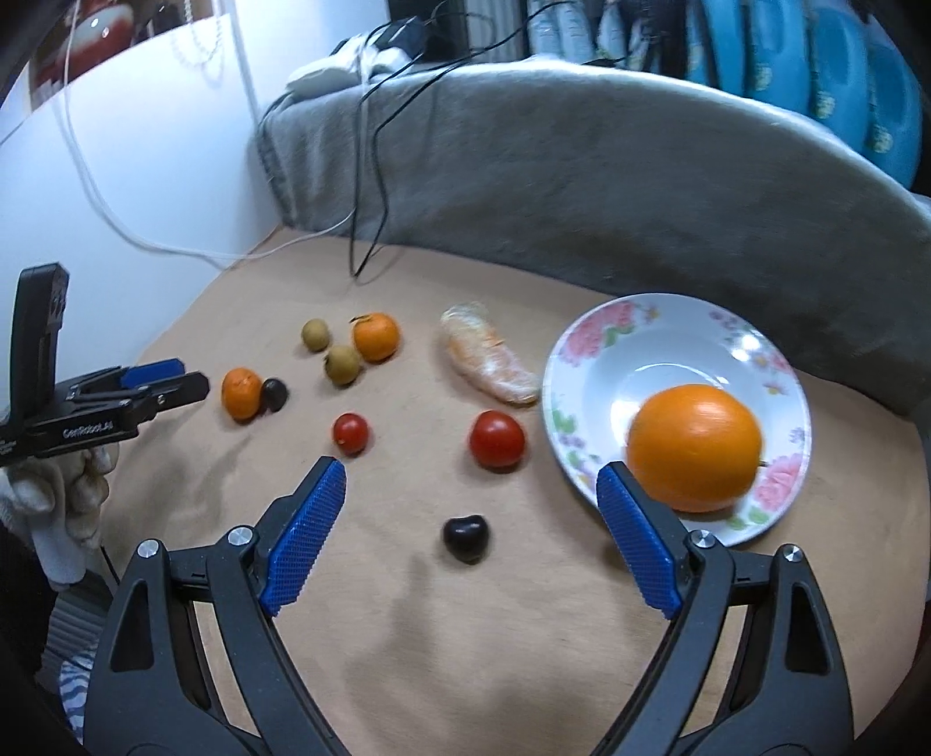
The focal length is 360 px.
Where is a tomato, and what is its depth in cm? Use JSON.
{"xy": [496, 439], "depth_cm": 18.7}
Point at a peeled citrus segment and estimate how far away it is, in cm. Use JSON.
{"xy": [480, 355], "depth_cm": 22.9}
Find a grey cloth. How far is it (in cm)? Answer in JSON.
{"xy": [612, 182], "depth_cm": 21.8}
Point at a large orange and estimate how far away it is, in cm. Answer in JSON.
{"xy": [693, 439], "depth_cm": 13.1}
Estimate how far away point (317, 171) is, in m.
0.358
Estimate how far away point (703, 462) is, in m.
0.126
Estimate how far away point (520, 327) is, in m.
0.273
